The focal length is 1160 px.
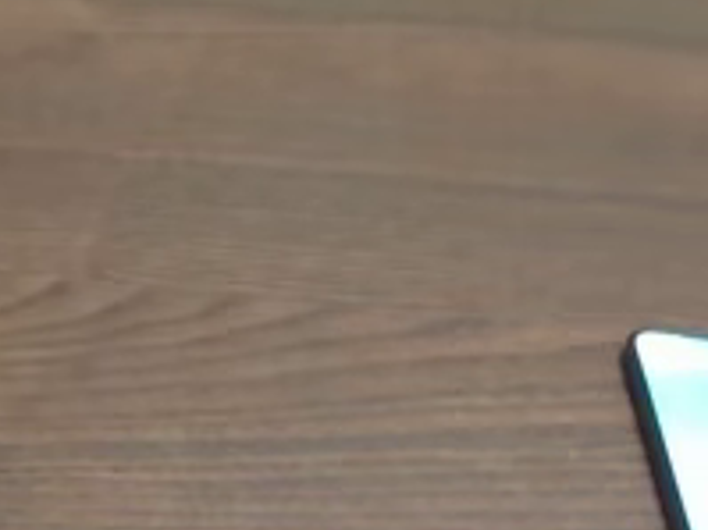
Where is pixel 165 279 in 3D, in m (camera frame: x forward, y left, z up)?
(0.405, 0.067, -0.005)

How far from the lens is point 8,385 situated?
34.8cm

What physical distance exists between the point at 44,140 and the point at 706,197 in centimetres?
27.3

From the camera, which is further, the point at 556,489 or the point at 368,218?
the point at 368,218

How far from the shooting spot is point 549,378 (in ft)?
1.300

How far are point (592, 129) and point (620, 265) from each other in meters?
0.108

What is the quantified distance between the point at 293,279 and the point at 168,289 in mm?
45

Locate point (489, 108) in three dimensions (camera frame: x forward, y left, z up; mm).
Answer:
(552, -60, 73)

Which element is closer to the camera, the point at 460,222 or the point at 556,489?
the point at 556,489

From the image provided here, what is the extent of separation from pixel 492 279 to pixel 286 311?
80 millimetres

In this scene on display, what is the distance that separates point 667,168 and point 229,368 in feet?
0.789

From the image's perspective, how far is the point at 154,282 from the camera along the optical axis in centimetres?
40.4

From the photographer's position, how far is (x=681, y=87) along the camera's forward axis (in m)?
0.598

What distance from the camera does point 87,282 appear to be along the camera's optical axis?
0.397 metres

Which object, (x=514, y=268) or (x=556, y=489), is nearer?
(x=556, y=489)

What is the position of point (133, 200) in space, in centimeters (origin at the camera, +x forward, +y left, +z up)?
(44.2, 8.6, 2.5)

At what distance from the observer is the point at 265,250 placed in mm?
429

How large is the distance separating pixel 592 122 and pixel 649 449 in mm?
214

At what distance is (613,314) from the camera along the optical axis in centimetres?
43.3

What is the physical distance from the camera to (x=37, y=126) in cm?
47.7

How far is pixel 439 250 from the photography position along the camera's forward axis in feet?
1.467
